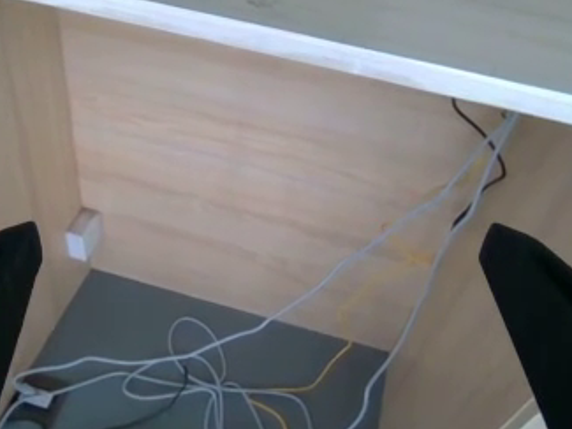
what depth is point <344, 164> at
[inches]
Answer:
About 38.3 in
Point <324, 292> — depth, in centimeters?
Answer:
About 118.1 cm
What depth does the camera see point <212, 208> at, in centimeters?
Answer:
About 109.1 cm
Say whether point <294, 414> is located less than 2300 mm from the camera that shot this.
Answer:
Yes
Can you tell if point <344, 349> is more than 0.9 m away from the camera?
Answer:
Yes
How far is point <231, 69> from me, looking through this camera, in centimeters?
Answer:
About 89.9 cm
